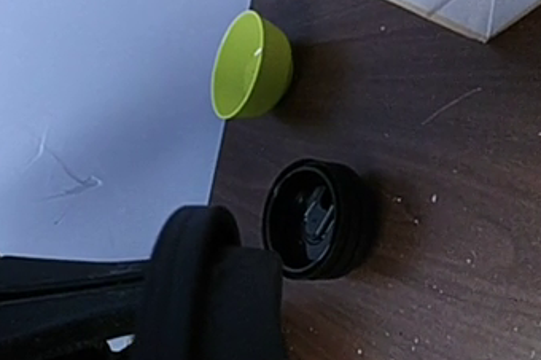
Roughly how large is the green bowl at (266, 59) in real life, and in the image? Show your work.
Actual span ~ 10.9 cm
Edge pixels: (252, 11), (252, 117)
Span in the image = 117 - 11 = 106 px
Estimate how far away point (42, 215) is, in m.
0.657
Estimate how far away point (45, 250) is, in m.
0.662
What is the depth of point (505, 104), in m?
0.293
